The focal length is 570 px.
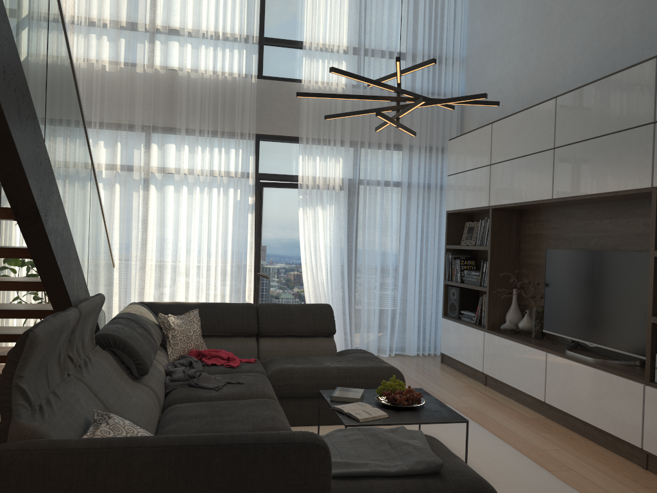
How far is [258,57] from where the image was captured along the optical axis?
6.44 m

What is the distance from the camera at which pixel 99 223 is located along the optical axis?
12.6ft

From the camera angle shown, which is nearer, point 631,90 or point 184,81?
point 631,90

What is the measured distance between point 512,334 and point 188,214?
3465mm

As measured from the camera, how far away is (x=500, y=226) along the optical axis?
5.37 meters

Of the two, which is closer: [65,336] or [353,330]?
[65,336]

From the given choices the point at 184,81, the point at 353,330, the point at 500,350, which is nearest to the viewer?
the point at 500,350

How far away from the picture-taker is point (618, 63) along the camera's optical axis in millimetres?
4214

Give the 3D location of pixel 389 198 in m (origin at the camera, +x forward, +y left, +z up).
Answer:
(6.54, -0.70, 0.56)

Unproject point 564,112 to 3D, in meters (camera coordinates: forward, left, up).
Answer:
(4.27, -1.77, 1.01)

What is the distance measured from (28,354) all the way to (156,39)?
5100 millimetres

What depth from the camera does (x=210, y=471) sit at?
1.77 meters

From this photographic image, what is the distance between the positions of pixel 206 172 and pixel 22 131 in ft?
13.7

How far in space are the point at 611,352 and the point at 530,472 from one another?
1375mm

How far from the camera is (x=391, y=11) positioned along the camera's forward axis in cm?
659

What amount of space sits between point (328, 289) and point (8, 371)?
4.65m

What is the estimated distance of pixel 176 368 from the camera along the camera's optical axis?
3.74m

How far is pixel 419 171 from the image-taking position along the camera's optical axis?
6.67 meters

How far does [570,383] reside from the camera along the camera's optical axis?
4095 millimetres

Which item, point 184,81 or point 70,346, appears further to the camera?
point 184,81

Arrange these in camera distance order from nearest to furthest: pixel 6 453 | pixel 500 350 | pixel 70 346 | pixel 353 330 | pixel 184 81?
pixel 6 453 < pixel 70 346 < pixel 500 350 < pixel 184 81 < pixel 353 330

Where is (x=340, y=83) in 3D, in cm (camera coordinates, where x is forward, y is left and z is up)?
(636, -13, 182)

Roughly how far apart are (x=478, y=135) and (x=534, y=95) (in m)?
0.62
